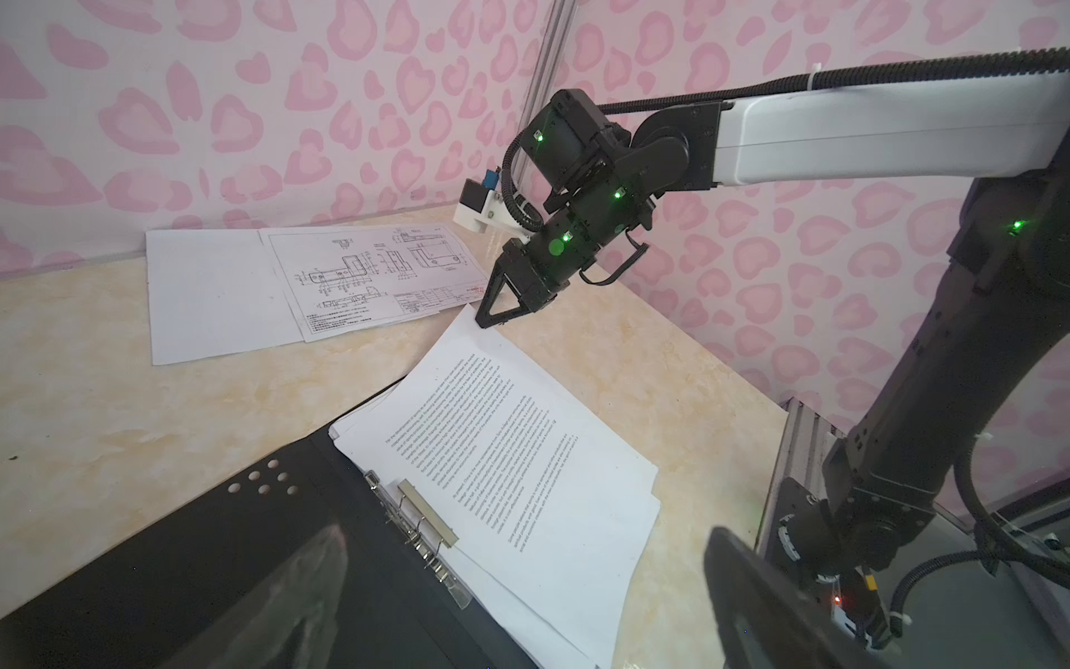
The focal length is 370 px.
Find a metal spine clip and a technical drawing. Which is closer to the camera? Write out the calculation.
Metal spine clip: at (395, 517), depth ~ 32.3 cm
Technical drawing: at (369, 294), depth ~ 51.0 cm
Compare the depths: 32.3 < 51.0
Closer: metal spine clip
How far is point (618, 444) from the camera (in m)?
0.47
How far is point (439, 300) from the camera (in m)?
0.55
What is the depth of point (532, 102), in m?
0.80
